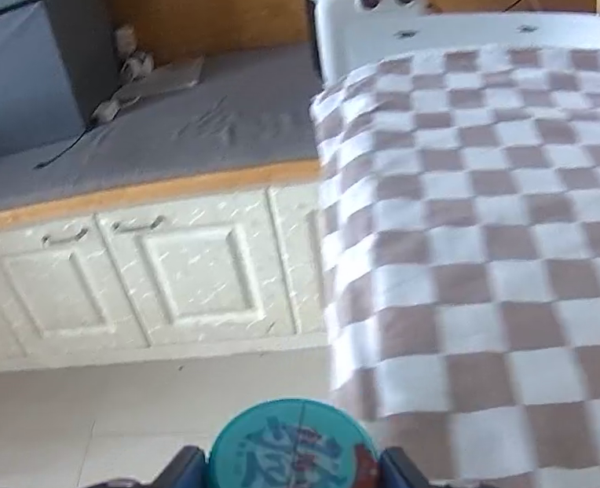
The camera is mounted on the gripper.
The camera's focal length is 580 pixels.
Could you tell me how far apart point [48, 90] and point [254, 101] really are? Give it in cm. 44.3 cm
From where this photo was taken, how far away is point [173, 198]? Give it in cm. 104.2 cm
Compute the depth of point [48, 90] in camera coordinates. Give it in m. 1.136 m
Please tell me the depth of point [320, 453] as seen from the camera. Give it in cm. 12.9 cm
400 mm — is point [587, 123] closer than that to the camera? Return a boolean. false
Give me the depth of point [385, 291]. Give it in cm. 35.9 cm
